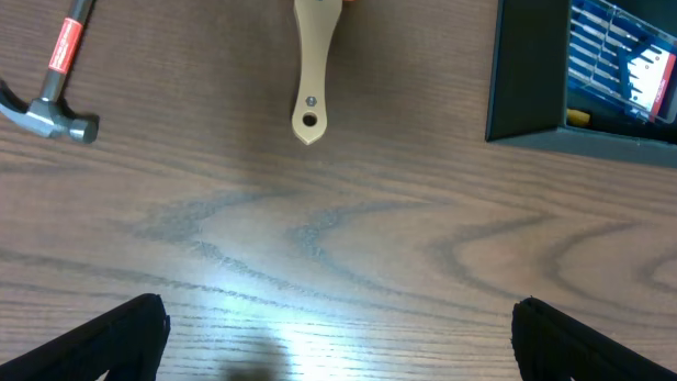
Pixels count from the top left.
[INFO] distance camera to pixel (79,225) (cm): 24.4
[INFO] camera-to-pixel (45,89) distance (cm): 23.1
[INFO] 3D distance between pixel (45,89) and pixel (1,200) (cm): 8.0
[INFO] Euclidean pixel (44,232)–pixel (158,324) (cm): 21.3
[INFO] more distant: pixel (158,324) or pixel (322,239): pixel (322,239)
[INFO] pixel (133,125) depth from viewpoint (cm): 24.9
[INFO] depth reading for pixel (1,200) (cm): 23.7
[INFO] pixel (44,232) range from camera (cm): 24.1
